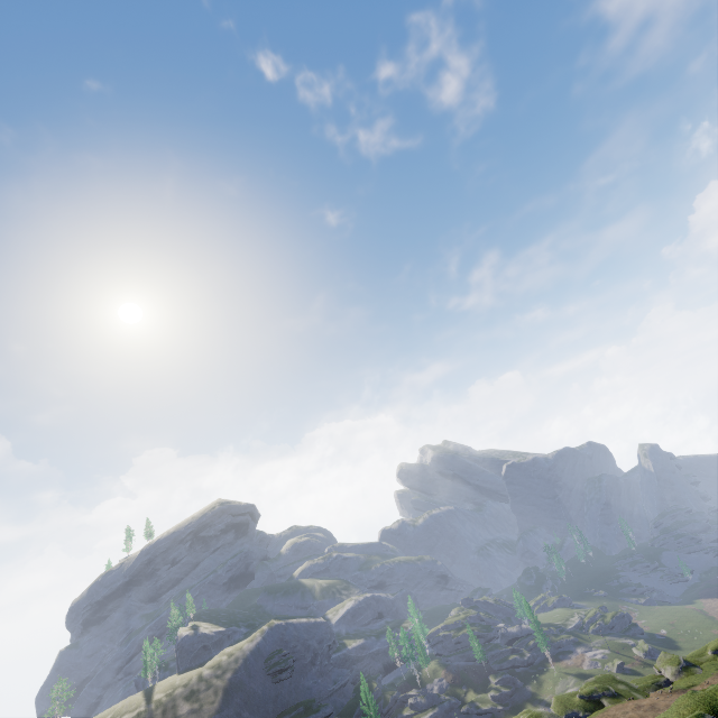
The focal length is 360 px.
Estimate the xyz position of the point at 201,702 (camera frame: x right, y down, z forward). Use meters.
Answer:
(-33.29, 72.61, 75.81)

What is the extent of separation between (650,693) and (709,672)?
8289 millimetres

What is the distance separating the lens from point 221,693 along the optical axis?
77.8 metres

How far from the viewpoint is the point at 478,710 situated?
79.1 meters

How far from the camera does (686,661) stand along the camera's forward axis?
46.2 m

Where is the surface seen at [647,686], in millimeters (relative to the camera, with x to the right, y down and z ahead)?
(35155, 39797, 43688)

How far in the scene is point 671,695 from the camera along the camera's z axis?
40844 millimetres

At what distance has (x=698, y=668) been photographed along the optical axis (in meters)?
44.9

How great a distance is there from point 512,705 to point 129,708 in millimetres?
82566

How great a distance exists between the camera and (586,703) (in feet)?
137

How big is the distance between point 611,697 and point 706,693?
26550 millimetres

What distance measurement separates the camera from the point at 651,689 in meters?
43.2

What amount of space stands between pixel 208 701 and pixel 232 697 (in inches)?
198

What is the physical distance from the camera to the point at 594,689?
43.0 metres

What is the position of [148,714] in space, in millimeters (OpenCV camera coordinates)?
(-43286, 73067, 73875)

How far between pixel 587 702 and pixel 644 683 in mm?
8906

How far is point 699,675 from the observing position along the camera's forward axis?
143 feet
